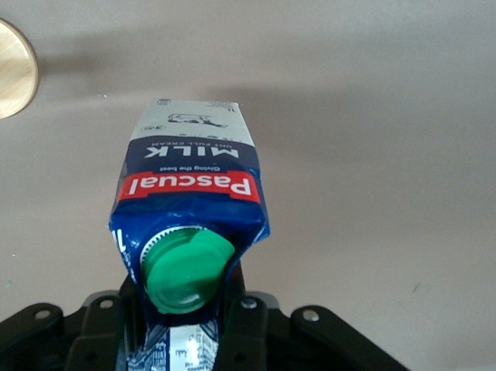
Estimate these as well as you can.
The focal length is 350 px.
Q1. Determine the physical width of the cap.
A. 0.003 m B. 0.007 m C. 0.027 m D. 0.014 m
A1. C.

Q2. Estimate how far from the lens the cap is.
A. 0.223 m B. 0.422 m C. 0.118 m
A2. C.

